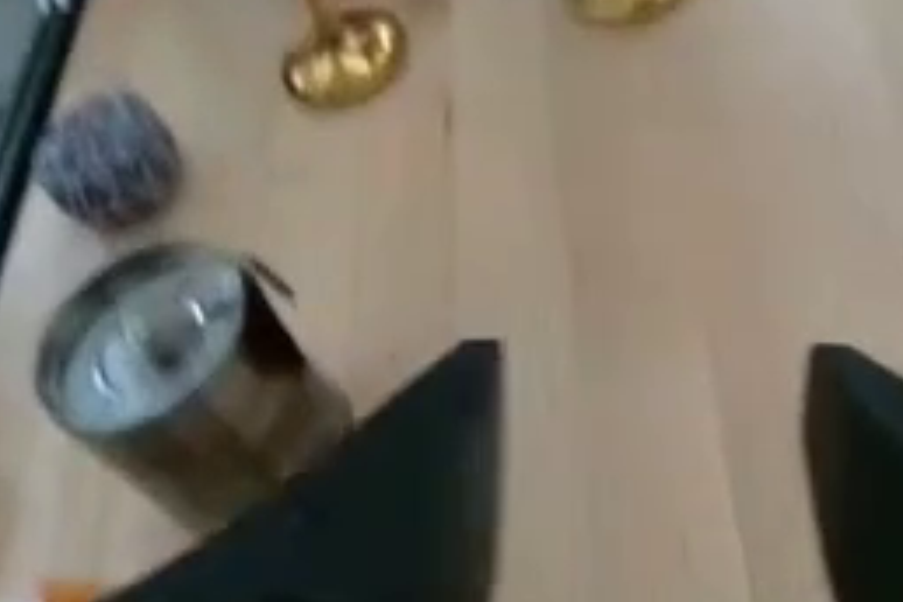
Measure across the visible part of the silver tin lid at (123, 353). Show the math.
Physical size ~ 7.4 cm
Endpoints: (53, 414), (236, 257)
Size in the image = sqrt((236 - 53)**2 + (414 - 257)**2) = 241 px
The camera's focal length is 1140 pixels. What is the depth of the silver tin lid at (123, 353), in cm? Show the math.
Depth = focal length * physical size / size in the image = 1140 * 7.4 / 241 = 35.0 cm
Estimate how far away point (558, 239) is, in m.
0.456
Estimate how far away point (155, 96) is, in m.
0.596
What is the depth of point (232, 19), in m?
0.621
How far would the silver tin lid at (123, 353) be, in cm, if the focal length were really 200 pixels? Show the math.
Depth = focal length * physical size / size in the image = 200 * 7.4 / 241 = 6.1 cm
